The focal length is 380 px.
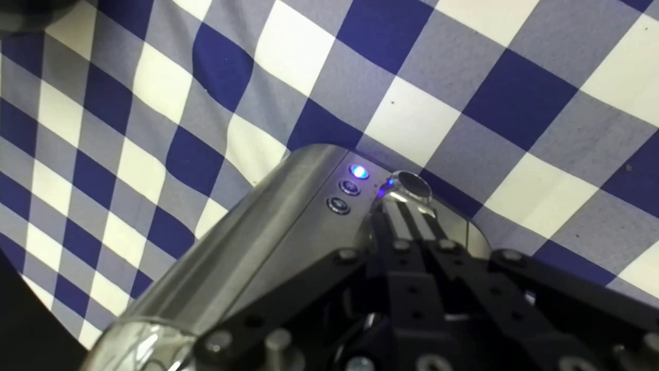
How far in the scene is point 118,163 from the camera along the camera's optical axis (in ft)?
1.09

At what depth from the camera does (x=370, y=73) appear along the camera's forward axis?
23.7 centimetres

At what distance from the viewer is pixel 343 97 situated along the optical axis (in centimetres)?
24.8

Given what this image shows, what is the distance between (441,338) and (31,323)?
84.8cm

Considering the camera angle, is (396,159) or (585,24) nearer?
(585,24)

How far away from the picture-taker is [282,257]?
0.15 metres

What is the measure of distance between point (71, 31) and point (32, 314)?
0.62m

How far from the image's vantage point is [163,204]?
33.6 centimetres

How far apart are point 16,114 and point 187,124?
0.620ft

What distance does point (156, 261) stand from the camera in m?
0.37

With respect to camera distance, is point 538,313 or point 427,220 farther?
point 427,220

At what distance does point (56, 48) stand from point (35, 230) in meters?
0.21

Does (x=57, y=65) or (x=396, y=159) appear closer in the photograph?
(x=396, y=159)

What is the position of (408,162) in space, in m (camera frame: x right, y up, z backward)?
(0.051, 0.016, -0.251)

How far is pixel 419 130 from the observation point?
240mm

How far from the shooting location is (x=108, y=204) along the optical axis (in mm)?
357

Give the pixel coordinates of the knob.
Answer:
(415,184)

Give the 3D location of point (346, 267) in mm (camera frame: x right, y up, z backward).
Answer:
(5, -24, -114)
